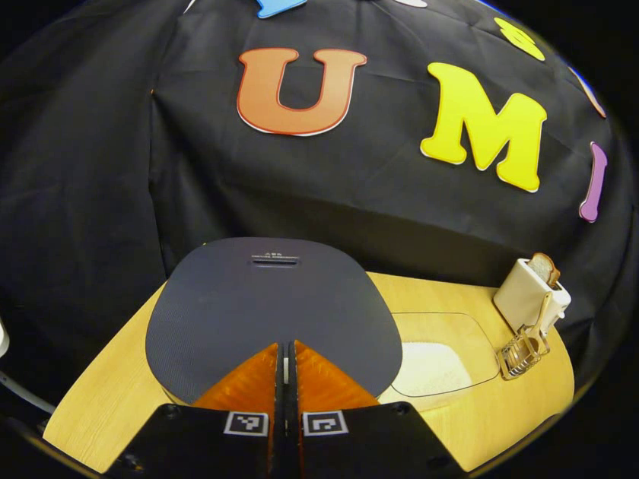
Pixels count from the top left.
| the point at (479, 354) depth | 34 centimetres |
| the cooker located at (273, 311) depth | 18 centimetres |
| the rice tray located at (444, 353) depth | 34 centimetres |
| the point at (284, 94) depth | 44 centimetres |
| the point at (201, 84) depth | 43 centimetres |
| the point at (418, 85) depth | 38 centimetres |
